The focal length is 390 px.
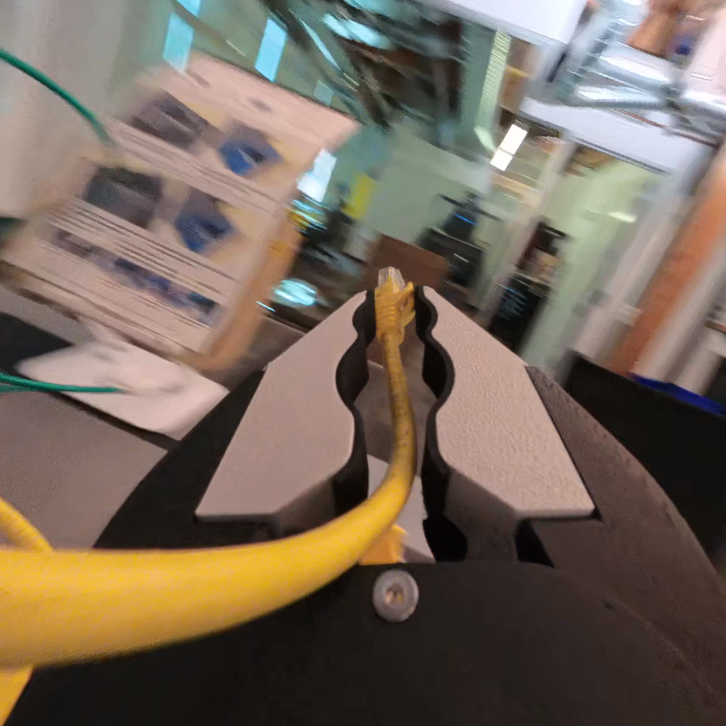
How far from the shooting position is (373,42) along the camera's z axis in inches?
149.81

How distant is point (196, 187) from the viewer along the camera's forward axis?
0.520 meters

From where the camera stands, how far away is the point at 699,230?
7.054ft

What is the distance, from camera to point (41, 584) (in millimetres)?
38

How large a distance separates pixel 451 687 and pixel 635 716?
0.063 feet

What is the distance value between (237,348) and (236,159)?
25.8 centimetres

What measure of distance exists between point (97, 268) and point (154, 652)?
0.594 m

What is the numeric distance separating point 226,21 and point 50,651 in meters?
5.607

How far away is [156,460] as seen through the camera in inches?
20.85

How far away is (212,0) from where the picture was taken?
145.49 inches

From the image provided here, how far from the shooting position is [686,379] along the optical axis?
4029 mm

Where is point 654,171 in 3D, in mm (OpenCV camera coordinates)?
(2815, -1857, 3274)

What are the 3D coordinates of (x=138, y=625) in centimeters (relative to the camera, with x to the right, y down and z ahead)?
(-2.0, 2.4, 4.2)

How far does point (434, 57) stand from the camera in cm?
382.0
